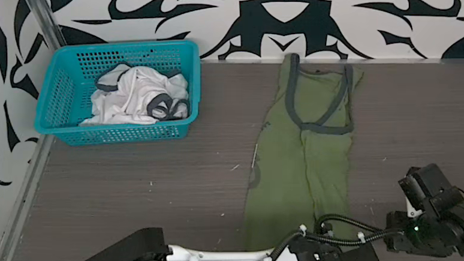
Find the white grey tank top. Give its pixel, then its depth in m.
(123, 94), 1.033 m
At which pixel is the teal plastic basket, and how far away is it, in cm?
(68, 80), 112.7 cm
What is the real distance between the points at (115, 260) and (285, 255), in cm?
20.3
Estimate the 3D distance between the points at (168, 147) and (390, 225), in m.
0.529
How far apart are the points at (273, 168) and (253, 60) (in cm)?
38.1
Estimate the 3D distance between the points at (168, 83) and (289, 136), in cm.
30.9
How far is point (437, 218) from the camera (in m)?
0.654
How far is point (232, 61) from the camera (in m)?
1.269
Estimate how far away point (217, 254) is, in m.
0.505
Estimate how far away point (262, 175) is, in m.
1.007
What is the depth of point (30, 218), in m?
0.956
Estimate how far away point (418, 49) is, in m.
1.258
